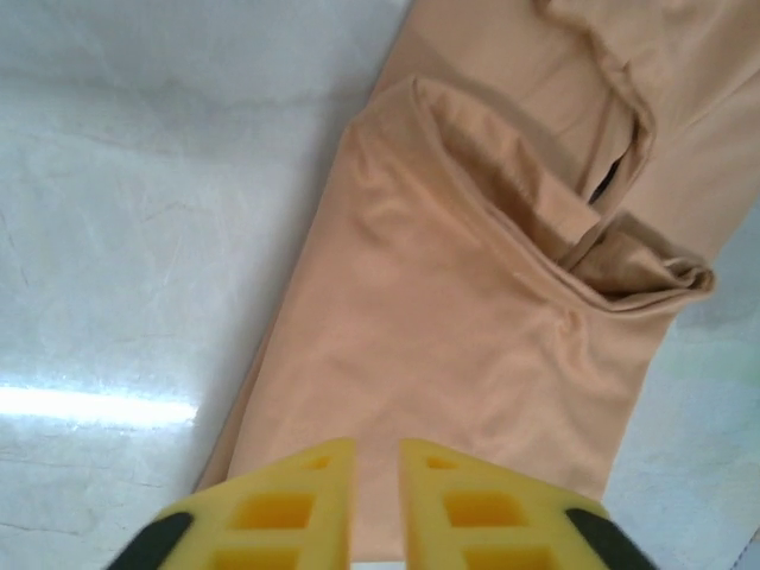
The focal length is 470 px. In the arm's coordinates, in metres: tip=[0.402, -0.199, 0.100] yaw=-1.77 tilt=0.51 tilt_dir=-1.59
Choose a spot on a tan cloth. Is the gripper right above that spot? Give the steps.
Tan cloth: pixel (481, 314)
Going straight down, the gripper lands at: (271, 328)
Gap right in the picture: about 0.089 m
Gap up in the picture: about -0.015 m, after correcting for the viewing angle (in raw pixels, the point is above the landing spot)
Picture right, in the arm's axes = (cos(yaw), sin(yaw)) = (cos(-1.77), sin(-1.77)) = (-0.198, -0.980)
Picture up, in the arm's axes = (-sin(yaw), cos(yaw)) = (0.980, -0.198)
Move = gap right * picture right + gap up * picture up = 0.089 * (-0.198, -0.980) + (-0.015) * (0.980, -0.198) = (-0.032, -0.084) m
Goal = tip + move = (0.402, -0.199) + (-0.032, -0.084) = (0.370, -0.283) m
Length of the move = sqrt((-0.032)^2 + (-0.084)^2) = 0.090 m
Lined up (within 0.02 m)? 0.090 >= 0.02, so no
